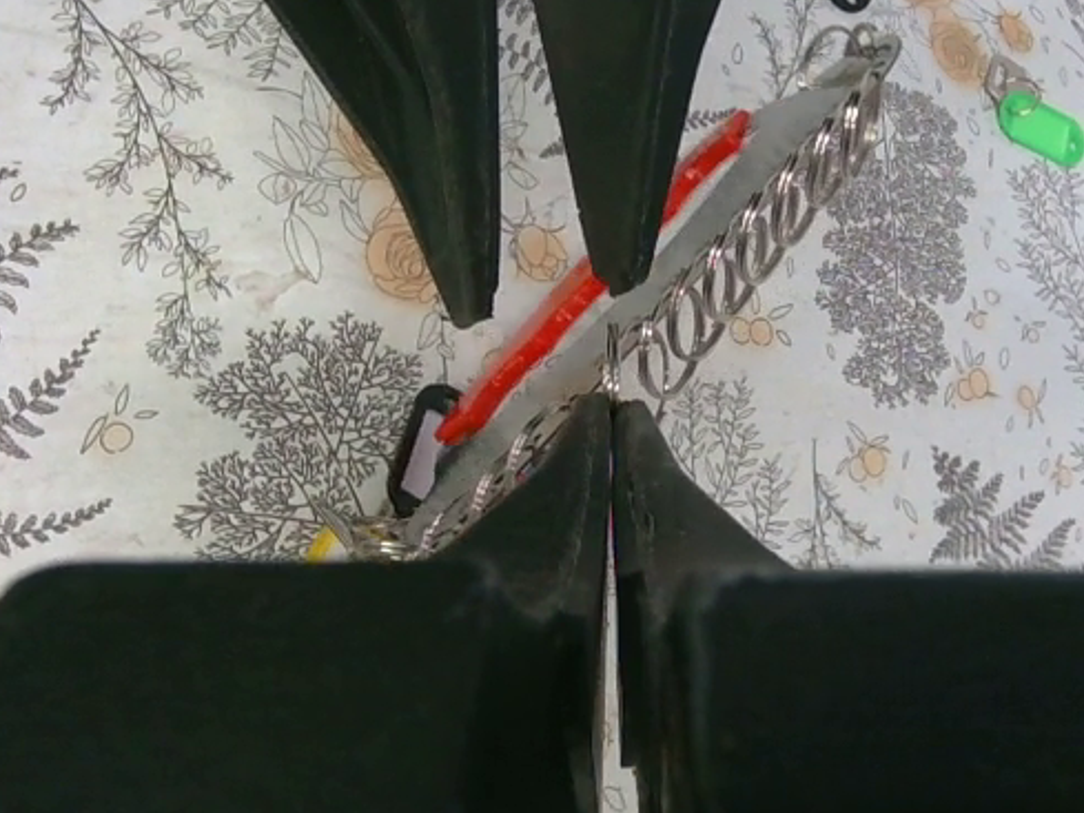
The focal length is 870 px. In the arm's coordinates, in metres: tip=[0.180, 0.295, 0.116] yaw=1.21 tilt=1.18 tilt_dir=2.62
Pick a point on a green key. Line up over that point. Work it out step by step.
Green key: at (1031, 125)
Spot straight below the gripper: (474, 475)
Error right in the picture ≈ 0.229 m
Error up in the picture ≈ 0.154 m
Picture right, in the arm's axes = (cos(yaw), sin(yaw)) = (cos(1.21), sin(1.21)) = (0.353, 0.936)
Picture up, in the arm's axes = (-sin(yaw), cos(yaw)) = (-0.936, 0.353)
Move = error right × picture right + error up × picture up = 0.229 × (0.353, 0.936) + 0.154 × (-0.936, 0.353) = (-0.063, 0.269) m
Goal = tip + move = (0.180, 0.295) + (-0.063, 0.269) = (0.117, 0.564) m
Distance to move = √((-0.063)² + 0.269²) = 0.276 m
Already lined up (within 0.02 m)? 0.276 ≥ 0.02, so no
